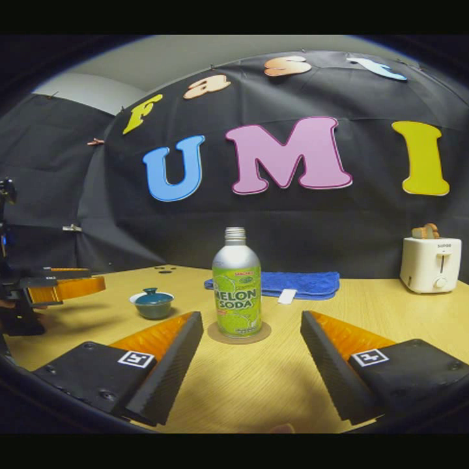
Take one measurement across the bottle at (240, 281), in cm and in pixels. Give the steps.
Actual size ≈ 6.2 cm
Edge pixels: (213, 283), (260, 281)
Size in the image = √((260 - 213)² + (283 - 281)²) = 47 px
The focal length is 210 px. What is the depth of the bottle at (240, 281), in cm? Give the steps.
Distance from the camera = focal length · actual size / size in the image = 210 · 6.2 / 47 = 27.7 cm
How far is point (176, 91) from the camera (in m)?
0.643
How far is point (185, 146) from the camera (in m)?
0.677
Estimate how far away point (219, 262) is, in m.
0.257
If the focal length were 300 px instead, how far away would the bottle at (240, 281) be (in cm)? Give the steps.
Distance from the camera = focal length · actual size / size in the image = 300 · 6.2 / 47 = 39.6 cm
